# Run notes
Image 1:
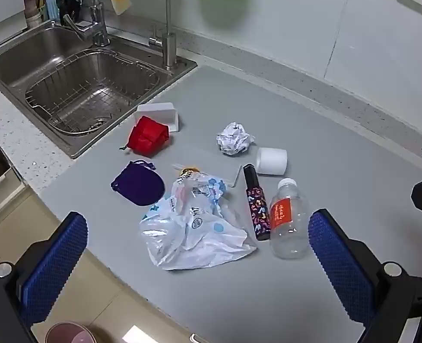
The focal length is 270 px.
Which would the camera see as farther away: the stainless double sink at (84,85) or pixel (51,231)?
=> pixel (51,231)
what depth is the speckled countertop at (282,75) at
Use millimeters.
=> about 589 millimeters
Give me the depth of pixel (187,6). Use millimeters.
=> about 599 millimeters
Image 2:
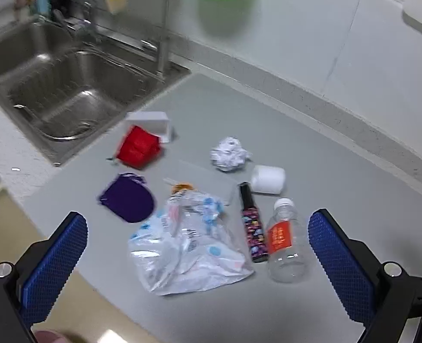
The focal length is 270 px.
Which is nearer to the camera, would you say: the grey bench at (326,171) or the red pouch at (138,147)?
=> the red pouch
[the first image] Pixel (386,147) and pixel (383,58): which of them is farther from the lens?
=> pixel (386,147)
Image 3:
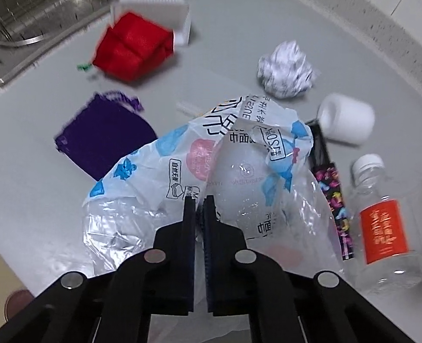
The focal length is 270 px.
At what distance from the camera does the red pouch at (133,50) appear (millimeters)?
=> about 195 millimeters
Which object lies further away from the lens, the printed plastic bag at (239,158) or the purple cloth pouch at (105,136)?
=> the purple cloth pouch
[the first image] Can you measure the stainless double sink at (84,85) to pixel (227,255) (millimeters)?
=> about 675 millimeters
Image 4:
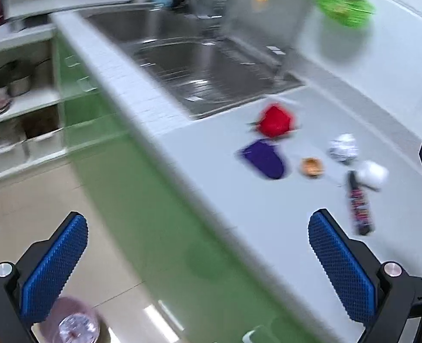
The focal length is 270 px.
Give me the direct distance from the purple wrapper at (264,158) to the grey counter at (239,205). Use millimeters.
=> about 103 millimeters
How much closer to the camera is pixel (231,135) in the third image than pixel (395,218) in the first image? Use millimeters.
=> 289 millimeters
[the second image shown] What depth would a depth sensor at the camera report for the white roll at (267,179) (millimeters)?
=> about 406 millimeters
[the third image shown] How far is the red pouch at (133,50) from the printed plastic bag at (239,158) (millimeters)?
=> about 140 millimeters
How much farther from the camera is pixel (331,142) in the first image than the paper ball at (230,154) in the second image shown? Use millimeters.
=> 90 millimeters
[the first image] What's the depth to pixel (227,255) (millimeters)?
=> about 351 millimeters
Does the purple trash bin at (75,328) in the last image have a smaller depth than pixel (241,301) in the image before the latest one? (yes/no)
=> no
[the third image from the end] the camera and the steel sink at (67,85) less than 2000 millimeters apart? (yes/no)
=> yes
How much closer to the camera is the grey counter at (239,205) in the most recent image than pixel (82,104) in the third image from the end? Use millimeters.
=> 345 millimeters
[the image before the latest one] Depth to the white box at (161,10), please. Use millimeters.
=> about 224 millimeters
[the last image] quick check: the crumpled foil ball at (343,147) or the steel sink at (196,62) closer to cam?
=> the crumpled foil ball
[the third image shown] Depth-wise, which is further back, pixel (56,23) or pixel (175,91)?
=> pixel (56,23)
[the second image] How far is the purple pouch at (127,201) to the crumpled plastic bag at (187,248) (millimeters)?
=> about 122 millimeters
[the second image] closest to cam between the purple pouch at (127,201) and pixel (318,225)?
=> pixel (318,225)
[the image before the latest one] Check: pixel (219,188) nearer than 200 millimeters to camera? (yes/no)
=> yes
